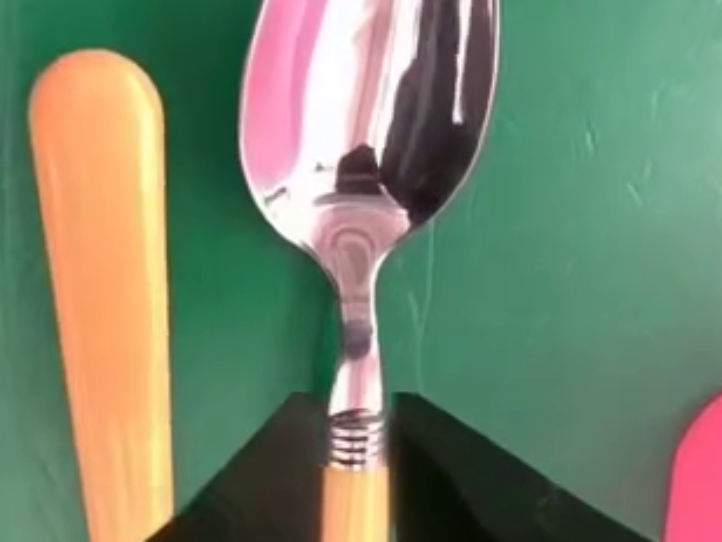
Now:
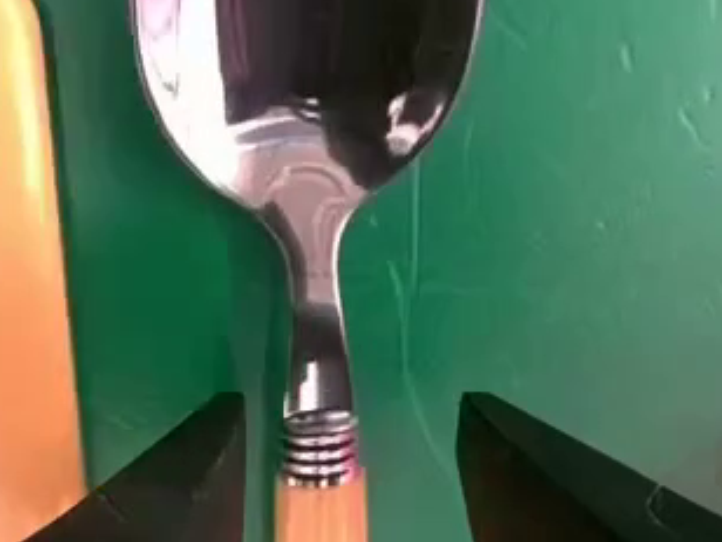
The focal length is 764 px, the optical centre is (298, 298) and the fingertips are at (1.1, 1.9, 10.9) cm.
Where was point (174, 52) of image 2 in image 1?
[268, 136]
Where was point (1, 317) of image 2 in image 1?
[125, 335]
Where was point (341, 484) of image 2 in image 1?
[368, 469]
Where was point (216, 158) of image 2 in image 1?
[284, 210]
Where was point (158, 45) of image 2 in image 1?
[257, 131]
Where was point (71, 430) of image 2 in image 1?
[165, 426]
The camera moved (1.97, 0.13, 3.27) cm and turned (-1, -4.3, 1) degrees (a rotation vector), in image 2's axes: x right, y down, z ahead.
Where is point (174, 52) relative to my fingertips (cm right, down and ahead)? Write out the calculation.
Match in image 1: (268, 136)
Lens distortion: small
Without the rotation = (268, 136) rotated by (1, 4.3, -1) degrees = (322, 122)
Disparity in x = 322 - 174 = 148 px
Pixels from centre = 322 - 298 = 24 px
Depth = (focal length * move right - pixels from centre * move ahead) / disparity = (764 * 1.97 - 24 * 3.27) / 148 = (1505.08 - 78.48) / 148 = 1426.6 / 148 = 9.6 cm
Right of the camera = (x - centre x) * depth / focal length = (174 - 298) * 9.6 / 764 = -1.6 cm
Down from the camera = (y - centre y) * depth / focal length = (52 - 298) * 9.6 / 764 = -3.1 cm
Offset = (right, down, depth) - fingertips = (-1.6, -3.1, 9.6) - (1.1, 1.9, 10.9) = (-2.7, -5.0, -1.3) cm
Between the fingers? no
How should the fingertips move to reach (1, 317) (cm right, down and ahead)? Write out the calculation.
Match in image 1: (125, 335)
Lens distortion: small
Without the rotation = (125, 335) rotated by (1, 4.3, -1) degrees = (185, 324)
Disparity in x = 185 - 1 = 184 px
Pixels from centre = 185 - 298 = -113 px
Depth = (focal length * move right - pixels from centre * move ahead) / disparity = (764 * 1.97 - (-113) * 3.27) / 184 = (1505.08 - (-369.51)) / 184 = 1874.59 / 184 = 10.2 cm
Right of the camera = (x - centre x) * depth / focal length = (1 - 298) * 10.2 / 764 = -4.0 cm
Down from the camera = (y - centre y) * depth / focal length = (317 - 298) * 10.2 / 764 = 0.3 cm
Offset = (right, down, depth) - fingertips = (-4.0, 0.3, 10.2) - (1.1, 1.9, 10.9) = (-5.1, -1.6, -0.7) cm
Between the fingers? no
